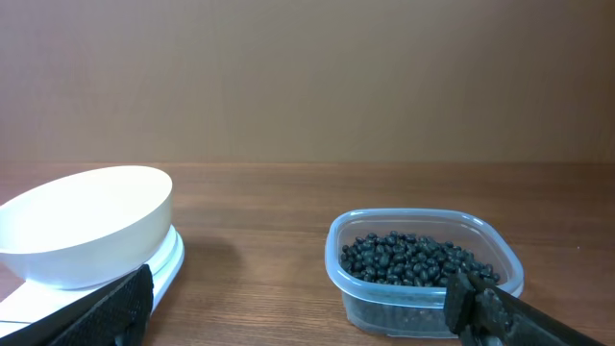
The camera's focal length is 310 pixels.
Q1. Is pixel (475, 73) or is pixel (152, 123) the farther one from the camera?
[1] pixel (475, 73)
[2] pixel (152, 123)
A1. [2] pixel (152, 123)

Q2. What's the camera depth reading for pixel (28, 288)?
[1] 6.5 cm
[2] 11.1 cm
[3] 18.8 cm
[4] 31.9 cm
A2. [4] 31.9 cm

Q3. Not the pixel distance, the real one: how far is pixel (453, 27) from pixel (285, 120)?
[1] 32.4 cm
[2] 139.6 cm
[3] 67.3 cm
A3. [1] 32.4 cm

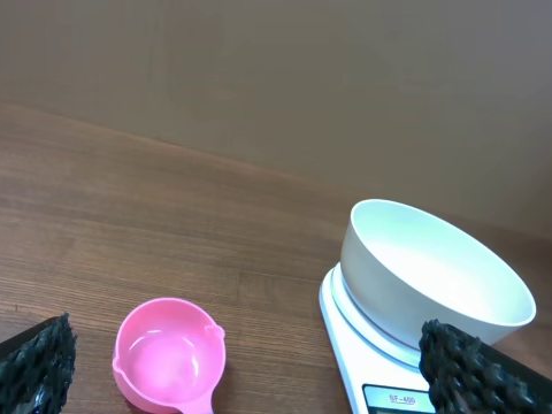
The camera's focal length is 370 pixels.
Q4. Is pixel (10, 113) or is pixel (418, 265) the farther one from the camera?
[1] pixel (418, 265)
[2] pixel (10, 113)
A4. [2] pixel (10, 113)

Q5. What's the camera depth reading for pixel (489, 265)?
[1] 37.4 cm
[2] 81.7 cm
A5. [1] 37.4 cm

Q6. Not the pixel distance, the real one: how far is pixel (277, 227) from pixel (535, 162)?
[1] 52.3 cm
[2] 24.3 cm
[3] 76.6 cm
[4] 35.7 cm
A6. [1] 52.3 cm

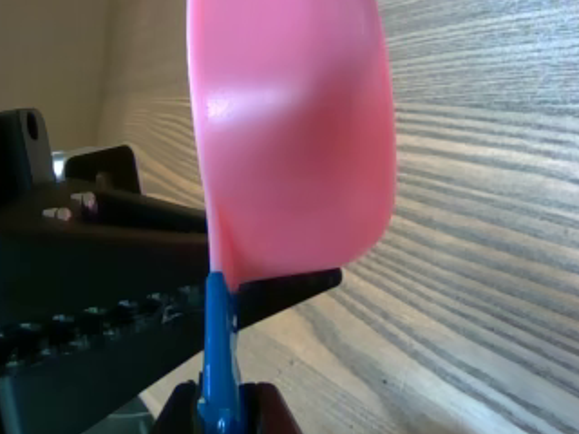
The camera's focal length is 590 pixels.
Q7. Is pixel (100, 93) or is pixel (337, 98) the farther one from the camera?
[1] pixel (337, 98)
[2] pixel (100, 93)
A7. [2] pixel (100, 93)

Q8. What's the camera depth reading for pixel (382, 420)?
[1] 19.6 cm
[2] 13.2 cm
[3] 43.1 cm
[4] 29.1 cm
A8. [4] 29.1 cm

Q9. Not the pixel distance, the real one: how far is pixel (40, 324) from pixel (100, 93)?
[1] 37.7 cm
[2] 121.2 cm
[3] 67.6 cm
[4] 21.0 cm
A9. [3] 67.6 cm

